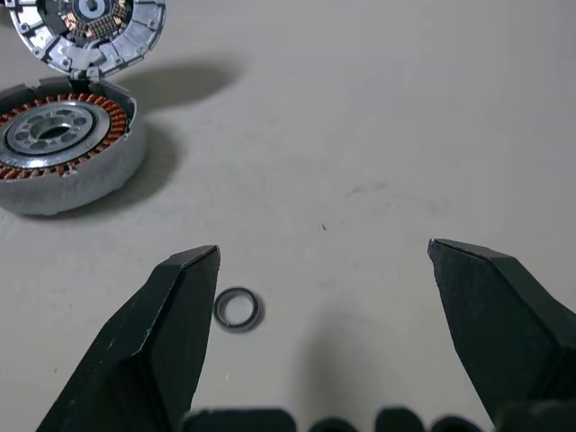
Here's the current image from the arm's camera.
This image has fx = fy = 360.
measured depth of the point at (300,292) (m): 0.160
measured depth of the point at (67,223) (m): 0.181
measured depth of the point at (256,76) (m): 0.267
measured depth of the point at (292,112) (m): 0.239
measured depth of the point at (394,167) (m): 0.207
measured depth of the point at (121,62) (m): 0.221
